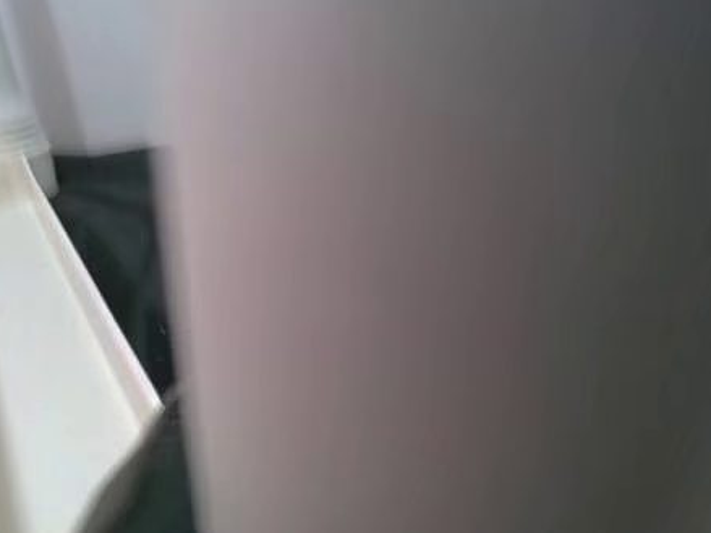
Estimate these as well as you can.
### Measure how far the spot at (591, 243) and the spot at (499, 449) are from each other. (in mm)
Roughly 20 mm

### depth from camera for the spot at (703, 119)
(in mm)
Roughly 51 mm

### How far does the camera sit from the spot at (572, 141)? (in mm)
Roughly 52 mm

